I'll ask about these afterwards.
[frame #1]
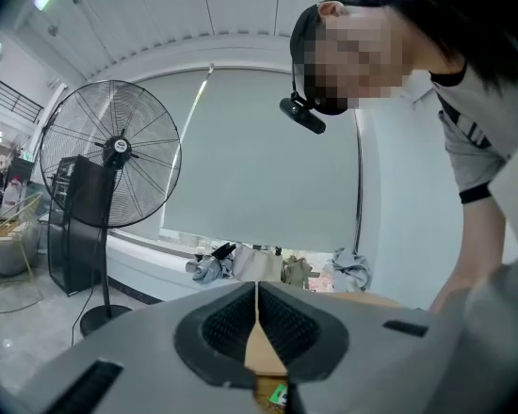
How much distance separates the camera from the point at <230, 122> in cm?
122
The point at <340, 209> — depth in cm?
121
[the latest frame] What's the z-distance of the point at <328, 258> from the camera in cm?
120
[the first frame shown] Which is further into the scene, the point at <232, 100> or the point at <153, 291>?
point at <232, 100>
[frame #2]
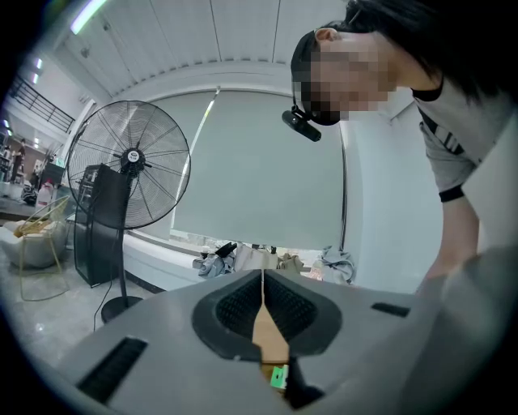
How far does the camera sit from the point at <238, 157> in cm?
119
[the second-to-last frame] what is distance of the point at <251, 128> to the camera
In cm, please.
122
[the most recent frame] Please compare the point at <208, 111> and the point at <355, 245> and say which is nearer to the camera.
point at <355, 245>
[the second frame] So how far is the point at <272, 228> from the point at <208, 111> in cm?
160
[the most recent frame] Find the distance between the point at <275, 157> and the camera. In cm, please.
121
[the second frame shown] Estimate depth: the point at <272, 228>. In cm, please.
113
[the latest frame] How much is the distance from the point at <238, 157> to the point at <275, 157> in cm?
37
